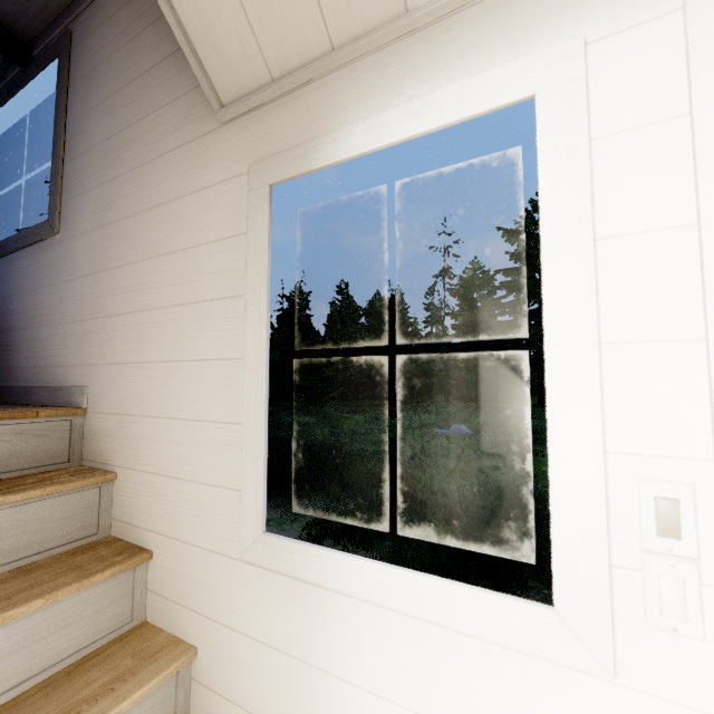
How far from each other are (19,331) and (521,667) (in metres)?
2.78

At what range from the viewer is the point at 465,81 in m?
0.89

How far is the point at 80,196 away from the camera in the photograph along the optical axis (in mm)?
1827

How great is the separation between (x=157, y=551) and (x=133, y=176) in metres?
1.59

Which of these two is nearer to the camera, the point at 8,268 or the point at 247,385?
the point at 247,385

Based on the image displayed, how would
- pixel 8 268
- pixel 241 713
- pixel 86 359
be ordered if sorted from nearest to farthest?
pixel 241 713
pixel 86 359
pixel 8 268

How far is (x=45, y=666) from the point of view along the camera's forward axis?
1.10 metres

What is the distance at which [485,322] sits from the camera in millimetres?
51750

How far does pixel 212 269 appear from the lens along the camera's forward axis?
4.32ft

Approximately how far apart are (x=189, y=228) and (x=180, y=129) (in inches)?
17.2

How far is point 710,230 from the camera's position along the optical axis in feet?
2.14

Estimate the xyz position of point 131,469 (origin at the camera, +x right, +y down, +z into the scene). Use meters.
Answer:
(-0.93, 0.46, 1.48)

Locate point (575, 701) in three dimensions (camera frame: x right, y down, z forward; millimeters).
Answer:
(439, 692, 718)

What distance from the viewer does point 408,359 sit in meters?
56.0

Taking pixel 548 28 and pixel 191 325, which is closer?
pixel 548 28

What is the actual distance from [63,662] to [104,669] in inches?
5.4

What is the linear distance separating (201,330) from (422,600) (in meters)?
1.10

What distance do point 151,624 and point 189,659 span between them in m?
0.26

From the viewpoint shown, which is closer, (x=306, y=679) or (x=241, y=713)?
(x=306, y=679)

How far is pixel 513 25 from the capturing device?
86 centimetres

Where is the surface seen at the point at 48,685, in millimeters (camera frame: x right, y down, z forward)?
(-927, 988, 1073)

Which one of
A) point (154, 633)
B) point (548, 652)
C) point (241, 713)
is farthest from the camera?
point (154, 633)

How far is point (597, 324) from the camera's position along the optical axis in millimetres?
724
